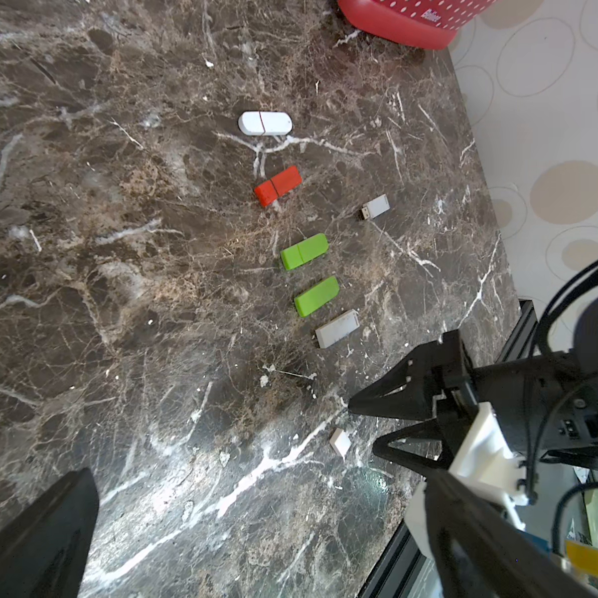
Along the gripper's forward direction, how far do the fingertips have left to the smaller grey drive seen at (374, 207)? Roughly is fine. Around 330 mm to go.
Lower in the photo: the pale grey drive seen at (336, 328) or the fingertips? The fingertips are lower in the photo.
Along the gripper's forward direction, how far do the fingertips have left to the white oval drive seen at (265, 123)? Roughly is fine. Around 275 mm to go.
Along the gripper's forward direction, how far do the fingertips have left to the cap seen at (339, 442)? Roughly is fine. Around 161 mm to go.
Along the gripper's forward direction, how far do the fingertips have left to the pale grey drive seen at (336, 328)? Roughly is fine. Around 220 mm to go.
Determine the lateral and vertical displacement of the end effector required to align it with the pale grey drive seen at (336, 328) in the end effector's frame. It's 79 mm right and 85 mm down in the gripper's frame.
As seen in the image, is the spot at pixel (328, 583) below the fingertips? Yes.
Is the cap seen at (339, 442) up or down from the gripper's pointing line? In gripper coordinates, the vertical direction toward the cap seen at (339, 442) is down.
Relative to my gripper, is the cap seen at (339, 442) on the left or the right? The answer is right.
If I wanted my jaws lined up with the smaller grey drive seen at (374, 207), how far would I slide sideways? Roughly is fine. About 137 mm right, I think.
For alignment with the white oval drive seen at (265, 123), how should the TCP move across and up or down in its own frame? Move 8 mm right and 84 mm up.
